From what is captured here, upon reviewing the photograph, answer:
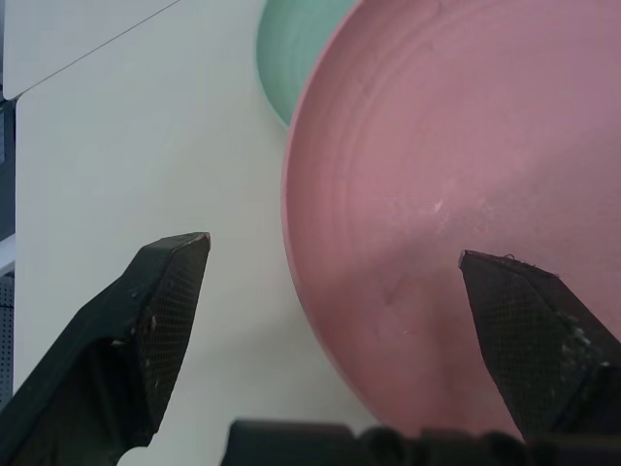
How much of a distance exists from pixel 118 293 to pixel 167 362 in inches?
0.68

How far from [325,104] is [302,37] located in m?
0.118

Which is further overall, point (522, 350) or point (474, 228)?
point (474, 228)

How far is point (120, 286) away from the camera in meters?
0.068

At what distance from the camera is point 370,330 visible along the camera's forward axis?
12.7 centimetres

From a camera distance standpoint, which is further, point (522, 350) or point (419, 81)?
point (419, 81)

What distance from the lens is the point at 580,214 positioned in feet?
0.415

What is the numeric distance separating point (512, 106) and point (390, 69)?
48 millimetres

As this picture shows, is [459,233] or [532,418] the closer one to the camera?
[532,418]

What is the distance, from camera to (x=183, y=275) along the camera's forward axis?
82 millimetres

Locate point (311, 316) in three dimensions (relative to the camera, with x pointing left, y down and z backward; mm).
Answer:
(0, 26, -120)

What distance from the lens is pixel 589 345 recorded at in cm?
6.2

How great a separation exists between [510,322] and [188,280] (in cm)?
7.1

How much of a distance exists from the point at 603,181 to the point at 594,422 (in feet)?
0.312

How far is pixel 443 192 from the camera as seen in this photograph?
0.142m

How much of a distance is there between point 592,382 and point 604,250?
81 millimetres

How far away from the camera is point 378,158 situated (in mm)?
146

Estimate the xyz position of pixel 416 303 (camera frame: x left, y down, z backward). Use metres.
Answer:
(-0.036, 0.024, -0.131)

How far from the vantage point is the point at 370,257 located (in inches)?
5.38

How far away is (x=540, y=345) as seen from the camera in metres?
0.072

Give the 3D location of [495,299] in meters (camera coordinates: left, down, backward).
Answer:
(-0.043, 0.015, -0.088)
